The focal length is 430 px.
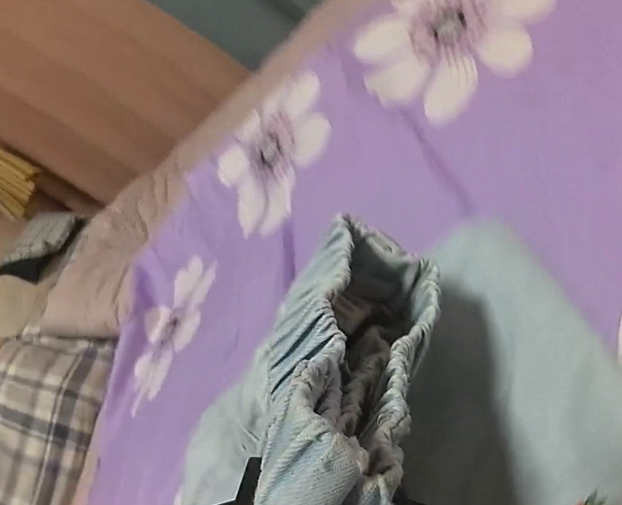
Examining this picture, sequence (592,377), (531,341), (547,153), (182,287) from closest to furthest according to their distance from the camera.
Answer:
1. (592,377)
2. (531,341)
3. (547,153)
4. (182,287)

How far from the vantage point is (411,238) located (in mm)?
285

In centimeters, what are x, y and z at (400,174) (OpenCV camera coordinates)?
(7.1, -6.6, 34.6)

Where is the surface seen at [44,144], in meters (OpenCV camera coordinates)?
(-0.987, -0.466, 1.389)

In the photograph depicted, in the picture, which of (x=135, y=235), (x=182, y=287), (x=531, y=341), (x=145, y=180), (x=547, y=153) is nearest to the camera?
(x=531, y=341)

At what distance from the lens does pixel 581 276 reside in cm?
16.1

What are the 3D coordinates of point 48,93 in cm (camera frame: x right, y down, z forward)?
(-91.3, -62.7, 127.6)

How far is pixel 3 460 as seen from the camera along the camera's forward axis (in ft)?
2.068

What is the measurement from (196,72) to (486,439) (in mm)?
1381

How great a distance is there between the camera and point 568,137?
220 millimetres

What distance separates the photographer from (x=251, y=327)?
0.409m

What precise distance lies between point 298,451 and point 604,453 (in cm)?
10.5

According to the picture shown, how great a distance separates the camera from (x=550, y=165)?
0.220 m

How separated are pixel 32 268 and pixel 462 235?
1.316m

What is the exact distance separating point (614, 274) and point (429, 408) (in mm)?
102

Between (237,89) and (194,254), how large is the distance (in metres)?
0.801

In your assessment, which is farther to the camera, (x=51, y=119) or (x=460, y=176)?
(x=51, y=119)

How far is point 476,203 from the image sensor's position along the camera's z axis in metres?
0.252

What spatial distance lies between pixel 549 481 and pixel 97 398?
2.899ft

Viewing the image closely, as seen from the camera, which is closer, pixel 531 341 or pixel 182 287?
pixel 531 341

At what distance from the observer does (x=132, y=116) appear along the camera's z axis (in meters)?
1.365

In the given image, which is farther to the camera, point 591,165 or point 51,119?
point 51,119

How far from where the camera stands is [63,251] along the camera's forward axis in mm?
1260
